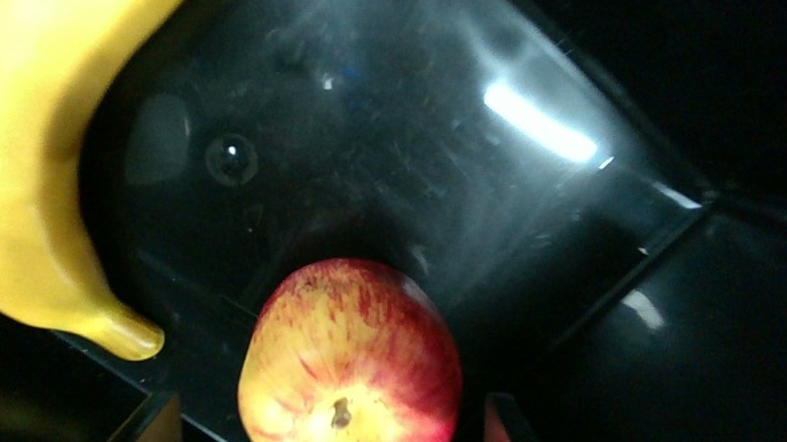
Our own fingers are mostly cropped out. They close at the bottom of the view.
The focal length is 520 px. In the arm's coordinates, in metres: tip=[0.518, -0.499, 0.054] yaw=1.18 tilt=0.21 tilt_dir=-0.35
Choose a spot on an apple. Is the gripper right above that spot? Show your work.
Apple: at (350, 375)
Where the gripper would land: (332, 423)
Gap right in the picture ~ 0.007 m
Gap up in the picture ~ 0.028 m
Picture right, in the arm's axes = (cos(yaw), sin(yaw)) = (cos(1.18), sin(1.18)) = (0.381, 0.925)
Picture up, in the arm's axes = (-sin(yaw), cos(yaw)) = (-0.925, 0.381)
Move = gap right * picture right + gap up * picture up = 0.007 * (0.381, 0.925) + 0.028 * (-0.925, 0.381) = (-0.023, 0.017) m
Target = tip + move = (0.518, -0.499) + (-0.023, 0.017) = (0.495, -0.482) m
Length of the move = sqrt((-0.023)**2 + 0.017**2) = 0.029 m
Lined up (within 0.02 m)? 0.029 >= 0.02, so no
